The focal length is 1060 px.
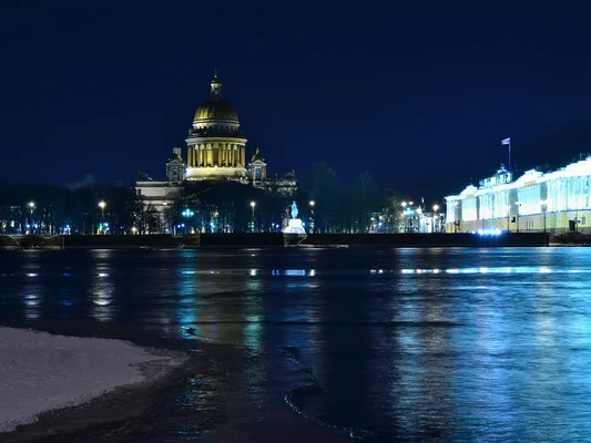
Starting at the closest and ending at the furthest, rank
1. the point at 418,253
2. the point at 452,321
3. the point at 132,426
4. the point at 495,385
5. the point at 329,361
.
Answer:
the point at 132,426
the point at 495,385
the point at 329,361
the point at 452,321
the point at 418,253

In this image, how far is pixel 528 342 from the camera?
56.5 feet

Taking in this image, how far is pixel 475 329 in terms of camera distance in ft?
63.3

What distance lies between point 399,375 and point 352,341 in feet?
12.7

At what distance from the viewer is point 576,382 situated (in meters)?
13.1

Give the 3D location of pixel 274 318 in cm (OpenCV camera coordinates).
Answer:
(-43, 199, 2183)

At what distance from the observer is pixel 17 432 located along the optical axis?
33.0 feet

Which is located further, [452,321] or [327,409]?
[452,321]

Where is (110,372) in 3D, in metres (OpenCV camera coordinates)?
(-2.34, 1.92, 13.45)

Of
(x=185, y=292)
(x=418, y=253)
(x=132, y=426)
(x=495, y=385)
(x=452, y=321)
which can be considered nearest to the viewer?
(x=132, y=426)

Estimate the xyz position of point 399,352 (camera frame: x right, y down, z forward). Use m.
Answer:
(1.59, 2.00, 16.15)

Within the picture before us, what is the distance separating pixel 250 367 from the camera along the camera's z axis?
14549mm

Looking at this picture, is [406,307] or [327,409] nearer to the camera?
[327,409]

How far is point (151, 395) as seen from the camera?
12.1 m

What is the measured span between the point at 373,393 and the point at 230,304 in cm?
1339

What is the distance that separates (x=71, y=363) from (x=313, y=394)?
3.50m

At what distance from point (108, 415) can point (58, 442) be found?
1155mm

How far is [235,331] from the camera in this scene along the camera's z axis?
1924 cm

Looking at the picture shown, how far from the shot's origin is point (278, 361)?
15.1 meters

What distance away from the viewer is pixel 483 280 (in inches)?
1391

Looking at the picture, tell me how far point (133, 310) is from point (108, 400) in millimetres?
12380

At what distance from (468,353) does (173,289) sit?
17.0 m

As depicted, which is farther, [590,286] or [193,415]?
[590,286]
